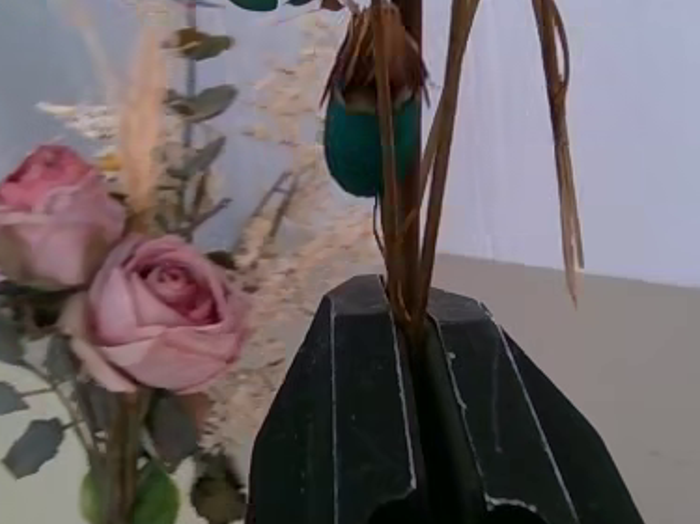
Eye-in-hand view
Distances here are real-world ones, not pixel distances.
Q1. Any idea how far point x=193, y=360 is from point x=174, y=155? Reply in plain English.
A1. The distance from point x=193, y=360 to point x=174, y=155 is 6.6 cm.

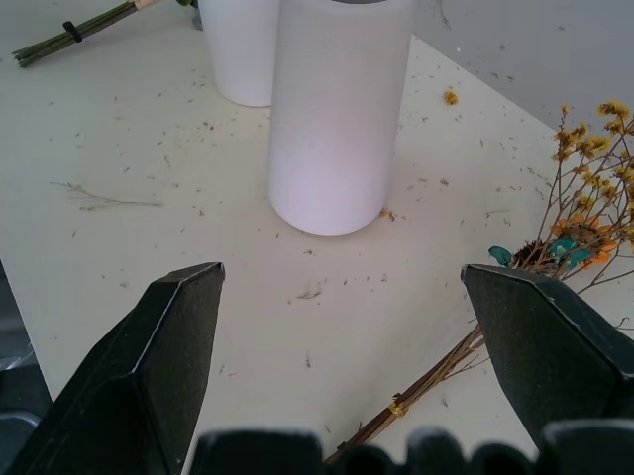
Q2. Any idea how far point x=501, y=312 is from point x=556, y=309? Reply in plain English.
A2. The distance from point x=501, y=312 to point x=556, y=309 is 1.8 cm.

